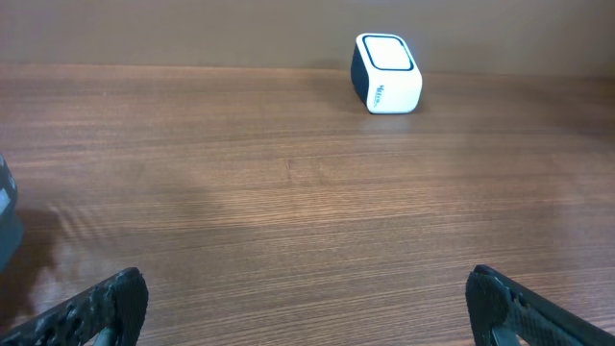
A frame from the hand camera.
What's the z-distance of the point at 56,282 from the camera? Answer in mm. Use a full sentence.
The range from the camera to the point at 56,282 is 238 millimeters.
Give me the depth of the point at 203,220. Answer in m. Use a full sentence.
Along the camera's viewing axis, the point at 203,220 is 0.298 meters out.
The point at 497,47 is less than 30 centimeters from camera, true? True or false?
false
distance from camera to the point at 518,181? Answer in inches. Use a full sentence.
The point at 518,181 sits 15.7 inches from the camera.
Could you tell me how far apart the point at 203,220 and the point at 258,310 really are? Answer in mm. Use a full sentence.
The real-world distance between the point at 203,220 and the point at 258,310 is approximately 106 millimeters.
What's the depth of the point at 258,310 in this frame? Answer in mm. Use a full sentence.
In camera coordinates, the point at 258,310 has a depth of 237 millimeters.
